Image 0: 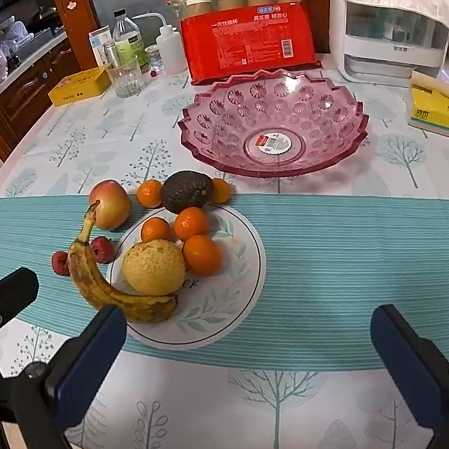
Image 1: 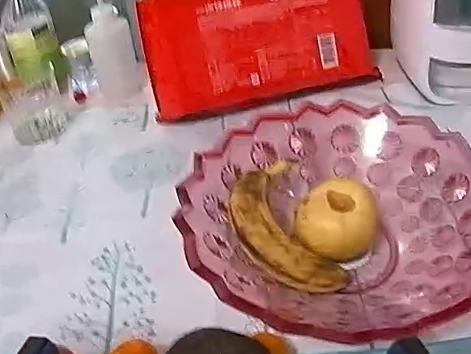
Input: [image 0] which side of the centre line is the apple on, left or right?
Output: left
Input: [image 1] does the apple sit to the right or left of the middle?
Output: right
